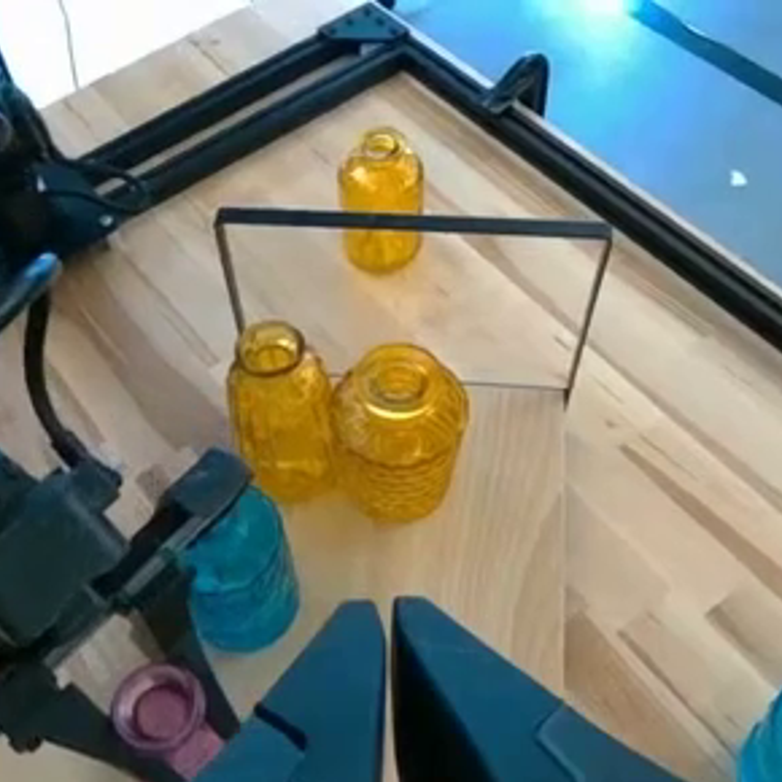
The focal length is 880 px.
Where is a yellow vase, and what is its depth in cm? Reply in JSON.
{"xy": [400, 403], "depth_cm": 43.4}
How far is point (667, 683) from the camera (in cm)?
49.3
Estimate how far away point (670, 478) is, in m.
0.556
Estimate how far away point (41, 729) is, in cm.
31.0
